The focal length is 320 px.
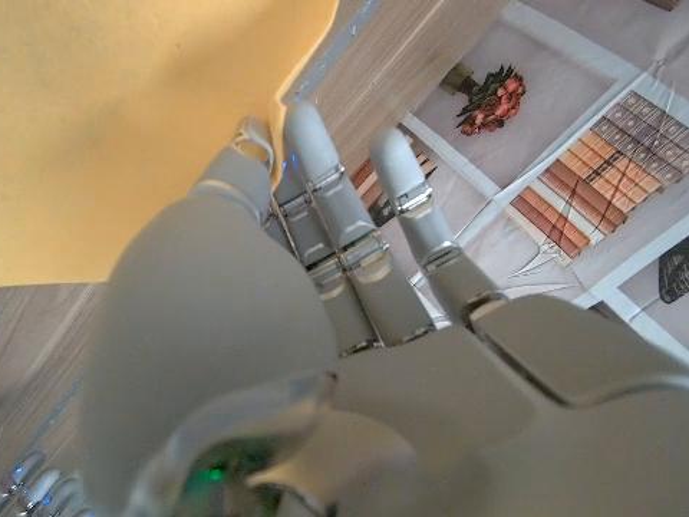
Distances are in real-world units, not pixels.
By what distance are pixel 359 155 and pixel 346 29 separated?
23.2cm

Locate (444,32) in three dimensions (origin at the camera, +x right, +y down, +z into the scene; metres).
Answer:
(0.116, -0.250, 0.416)

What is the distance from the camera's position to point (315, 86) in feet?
0.977

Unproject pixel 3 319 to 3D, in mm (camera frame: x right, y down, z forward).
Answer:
(-259, 43, 204)

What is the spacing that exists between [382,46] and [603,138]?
12.26 inches

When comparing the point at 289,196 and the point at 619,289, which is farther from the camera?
the point at 619,289

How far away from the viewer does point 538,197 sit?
1.554ft

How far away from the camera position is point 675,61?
0.444 meters

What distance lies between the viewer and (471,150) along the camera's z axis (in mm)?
500

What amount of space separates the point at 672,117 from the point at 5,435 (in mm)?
867

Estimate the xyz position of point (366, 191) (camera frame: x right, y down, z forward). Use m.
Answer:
(0.032, -0.099, 0.530)

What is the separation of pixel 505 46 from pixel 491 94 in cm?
6.2

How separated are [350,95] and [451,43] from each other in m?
0.191

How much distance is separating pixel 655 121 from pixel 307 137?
1.673ft

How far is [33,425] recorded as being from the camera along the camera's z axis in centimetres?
35.6

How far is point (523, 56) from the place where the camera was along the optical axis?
1.608 ft

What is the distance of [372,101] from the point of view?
16.00 inches

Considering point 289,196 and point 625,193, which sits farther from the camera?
point 625,193

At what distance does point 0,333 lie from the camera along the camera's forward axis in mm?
212

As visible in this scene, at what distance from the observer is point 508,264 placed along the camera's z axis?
1.577 feet
